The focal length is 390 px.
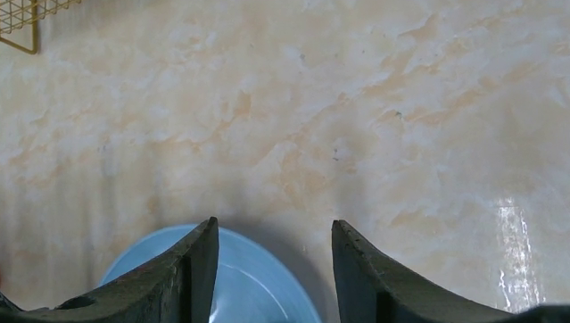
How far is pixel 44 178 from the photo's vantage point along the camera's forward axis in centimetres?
36.2

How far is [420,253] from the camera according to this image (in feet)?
0.816

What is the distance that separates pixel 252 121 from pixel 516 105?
18.0 cm

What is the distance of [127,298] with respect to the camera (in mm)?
74

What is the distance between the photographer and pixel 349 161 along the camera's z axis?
0.892 feet

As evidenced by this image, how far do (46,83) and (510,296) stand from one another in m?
0.428

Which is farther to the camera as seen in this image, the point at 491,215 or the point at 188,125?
the point at 188,125

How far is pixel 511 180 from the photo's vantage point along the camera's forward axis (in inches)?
9.34

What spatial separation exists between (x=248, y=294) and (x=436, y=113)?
0.181m

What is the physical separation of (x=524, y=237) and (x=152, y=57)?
31.3 centimetres

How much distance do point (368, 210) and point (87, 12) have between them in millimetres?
320

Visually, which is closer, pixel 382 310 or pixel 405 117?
pixel 382 310

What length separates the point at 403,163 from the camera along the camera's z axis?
0.260m

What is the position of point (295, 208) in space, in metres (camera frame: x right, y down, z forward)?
(0.008, 0.034, 0.280)

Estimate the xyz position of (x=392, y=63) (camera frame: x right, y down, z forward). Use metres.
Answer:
(0.075, -0.068, 0.271)

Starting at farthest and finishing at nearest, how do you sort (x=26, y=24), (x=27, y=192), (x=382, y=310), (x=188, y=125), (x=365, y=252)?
(x=26, y=24) → (x=27, y=192) → (x=188, y=125) → (x=365, y=252) → (x=382, y=310)

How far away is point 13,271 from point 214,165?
234mm

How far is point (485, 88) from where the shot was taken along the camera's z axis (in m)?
0.249

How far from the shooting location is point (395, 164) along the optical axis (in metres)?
0.261

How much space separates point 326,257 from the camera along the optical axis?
26.8 cm

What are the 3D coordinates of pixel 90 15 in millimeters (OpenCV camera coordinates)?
(-185, -139, 369)

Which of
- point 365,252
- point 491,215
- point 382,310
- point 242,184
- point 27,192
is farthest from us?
point 27,192

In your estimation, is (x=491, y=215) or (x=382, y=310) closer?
(x=382, y=310)
